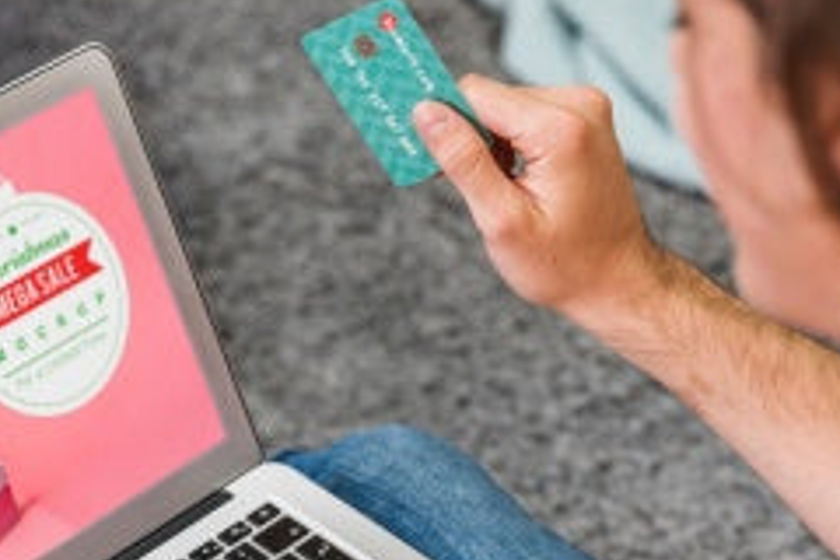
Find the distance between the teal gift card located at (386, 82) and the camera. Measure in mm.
1464mm.
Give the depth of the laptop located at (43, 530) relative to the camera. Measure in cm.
147.0cm.
